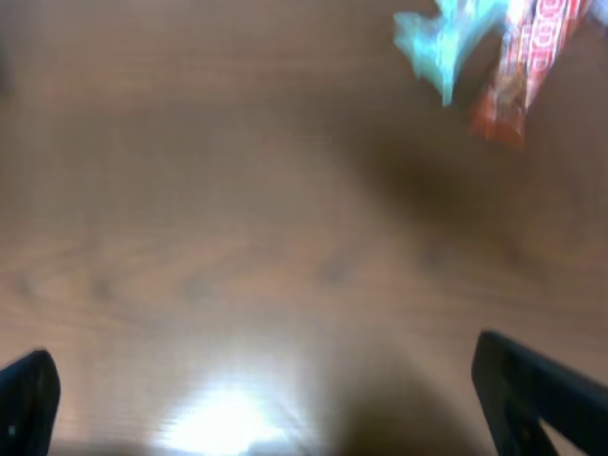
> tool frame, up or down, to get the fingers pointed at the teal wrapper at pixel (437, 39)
It's up in the gripper's frame.
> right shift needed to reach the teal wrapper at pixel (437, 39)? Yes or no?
Yes.
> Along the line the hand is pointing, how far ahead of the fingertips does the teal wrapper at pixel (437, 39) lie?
I'd say 361 mm.
